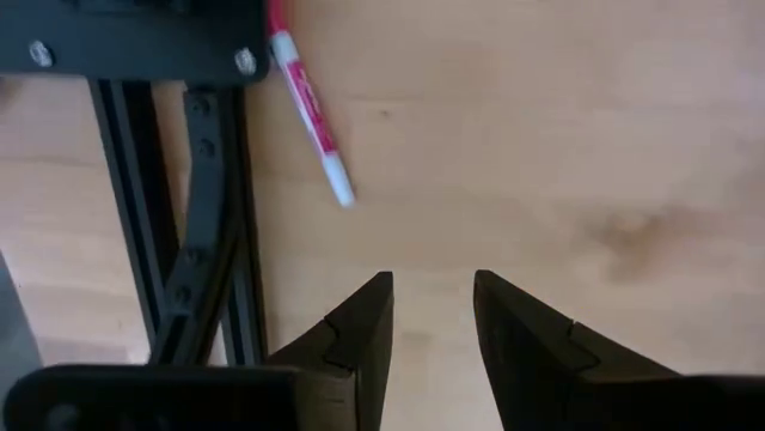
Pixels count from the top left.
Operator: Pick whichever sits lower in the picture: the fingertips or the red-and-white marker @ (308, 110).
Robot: In the picture, the fingertips appear lower than the red-and-white marker @ (308, 110).
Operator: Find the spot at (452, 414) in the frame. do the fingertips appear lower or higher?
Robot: The fingertips are higher in the frame.
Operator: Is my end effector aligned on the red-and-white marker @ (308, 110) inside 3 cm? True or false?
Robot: false
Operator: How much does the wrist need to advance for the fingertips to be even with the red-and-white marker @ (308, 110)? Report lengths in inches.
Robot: Roughly 4.6 in ahead of the tips.
